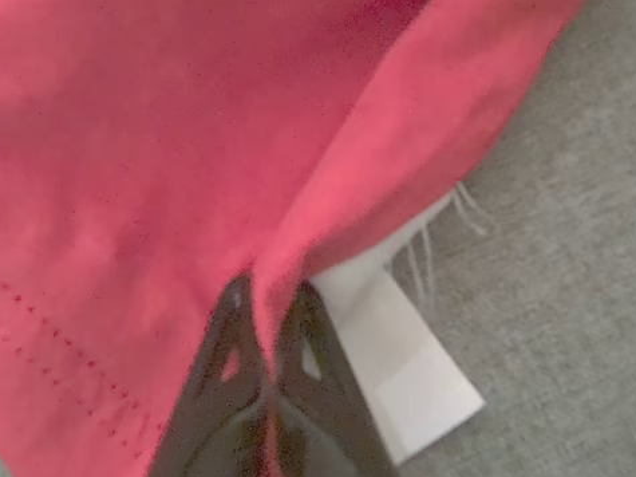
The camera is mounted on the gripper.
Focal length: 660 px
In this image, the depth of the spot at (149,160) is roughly 0.097 m.
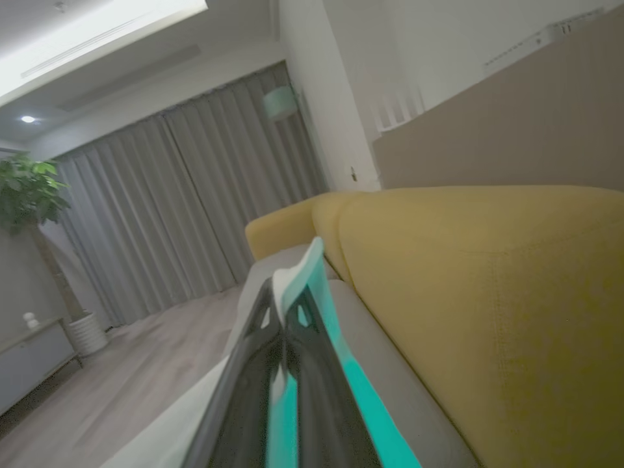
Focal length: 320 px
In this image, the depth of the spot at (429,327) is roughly 0.597 m.
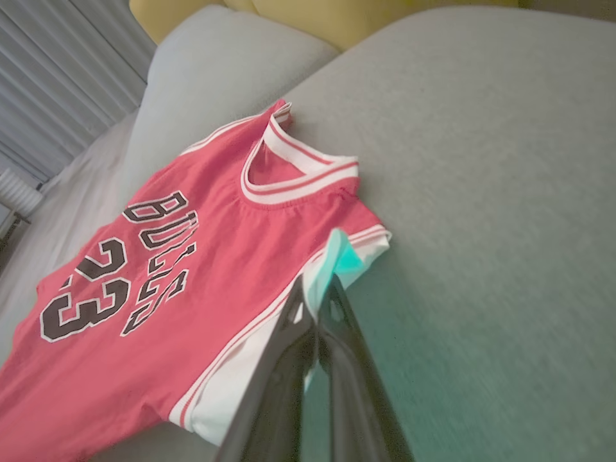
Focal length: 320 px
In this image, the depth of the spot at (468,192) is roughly 0.193 m.
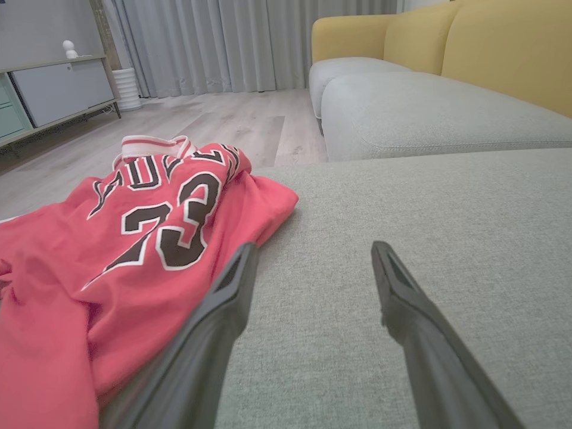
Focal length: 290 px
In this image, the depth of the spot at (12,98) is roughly 1.673 m.
